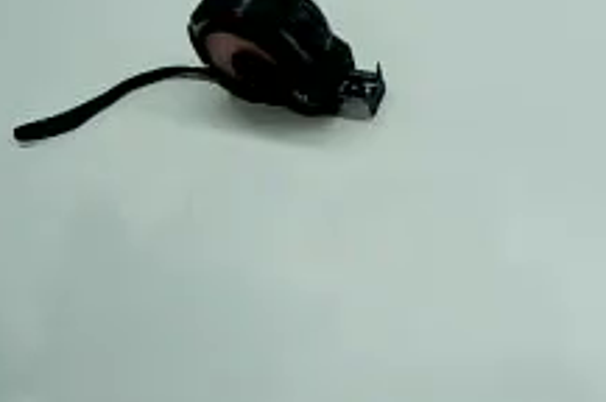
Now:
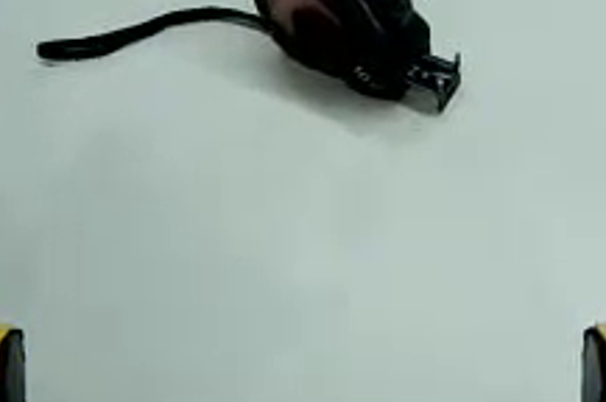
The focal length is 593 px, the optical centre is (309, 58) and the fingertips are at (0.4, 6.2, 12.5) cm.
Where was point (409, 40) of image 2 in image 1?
[334, 61]
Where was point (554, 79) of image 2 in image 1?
[470, 73]
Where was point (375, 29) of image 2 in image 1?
[304, 58]
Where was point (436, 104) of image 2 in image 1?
[369, 110]
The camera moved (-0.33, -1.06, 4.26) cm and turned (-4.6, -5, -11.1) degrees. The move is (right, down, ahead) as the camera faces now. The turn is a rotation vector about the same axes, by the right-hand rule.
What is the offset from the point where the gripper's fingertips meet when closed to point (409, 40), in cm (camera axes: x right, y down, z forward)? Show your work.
In image 1: (334, 61)
Lens distortion: small
With the camera's turn undone = (334, 61) rotated by (4.6, 5, 11.1) degrees = (390, 23)
Disparity in x = 390 - 409 = -19 px
Pixels from centre = 390 - 309 = 81 px
Depth = (focal length × move right - pixels from centre × move ahead) / disparity = (593 × (-0.33) - 81 × 4.26) / (-19) = (-195.69 - 345.06) / (-19) = -540.75 / (-19) = 28.5 cm
Right of the camera = (x - centre x) × depth / focal length = (409 - 309) × 28.5 / 593 = 4.8 cm
Down from the camera = (y - centre y) × depth / focal length = (40 - 58) × 28.5 / 593 = -0.9 cm
From the fingertips = (right, down, depth) - fingertips = (4.8, -0.9, 28.5) - (0.4, 6.2, 12.5) = (4.4, -7.1, 16.0) cm
Is that point where the fingertips would close? no
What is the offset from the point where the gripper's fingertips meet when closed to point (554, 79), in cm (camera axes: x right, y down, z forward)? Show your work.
In image 1: (470, 73)
Lens distortion: too large to triangulate
Estimated depth ≈ 29.9 cm
Right of the camera ≈ 13.1 cm
Down from the camera ≈ 1.1 cm
From the fingertips = (right, down, depth) - fingertips = (13.1, 1.1, 29.9) - (0.4, 6.2, 12.5) = (12.7, -5.1, 17.4) cm
Is that point where the fingertips would close? no
